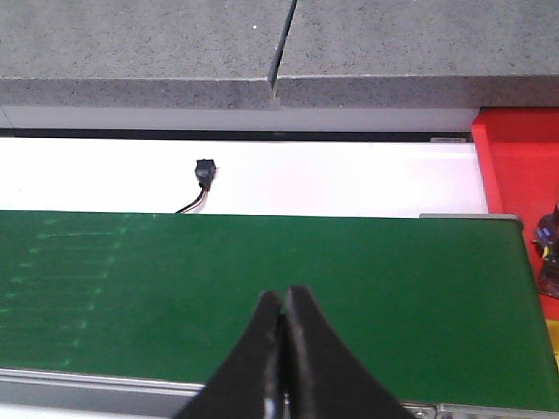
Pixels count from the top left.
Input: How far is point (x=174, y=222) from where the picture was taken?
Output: 423 mm
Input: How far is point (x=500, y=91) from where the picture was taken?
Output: 483 mm
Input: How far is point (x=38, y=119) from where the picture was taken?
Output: 628 mm
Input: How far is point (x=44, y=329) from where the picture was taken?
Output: 369 mm
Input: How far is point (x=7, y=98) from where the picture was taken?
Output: 591 mm
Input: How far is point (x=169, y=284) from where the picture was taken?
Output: 382 mm
